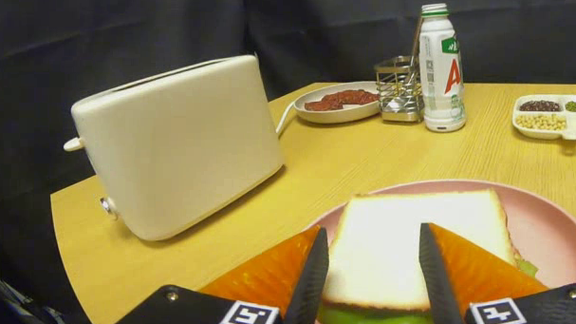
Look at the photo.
[request] how far away is the white bread slice @ (409, 243) from the camera in this shot
Options: 7.4 centimetres | 11.0 centimetres | 24.0 centimetres | 16.2 centimetres
[reply] 16.2 centimetres
[request] Which one is more distant from the lens: the surface at (387, 125) or the round pink plate @ (566, 246)?
Options: the round pink plate @ (566, 246) | the surface at (387, 125)
[reply] the surface at (387, 125)
[request] Estimate how far the round pink plate @ (566, 246) lies from the white bread slice @ (409, 243) in the physical scene.
Options: 11.4 centimetres | 7.1 centimetres
[reply] 11.4 centimetres
